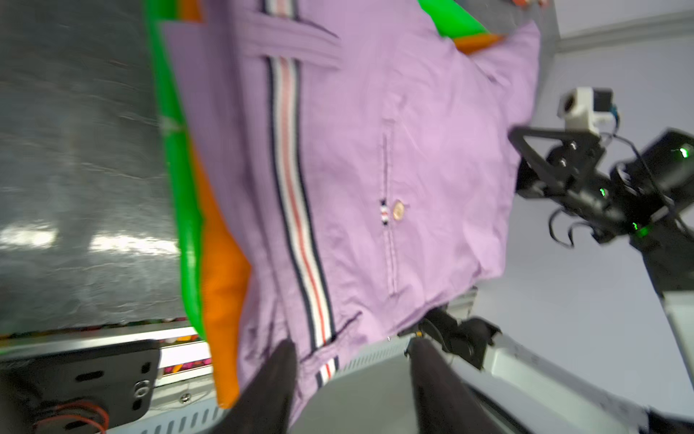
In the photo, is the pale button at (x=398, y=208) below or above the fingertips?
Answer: above
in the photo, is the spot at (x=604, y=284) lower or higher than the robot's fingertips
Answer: higher
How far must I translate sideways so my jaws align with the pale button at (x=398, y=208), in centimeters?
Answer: 4.5 right
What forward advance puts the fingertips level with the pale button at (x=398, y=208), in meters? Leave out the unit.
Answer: 0.130
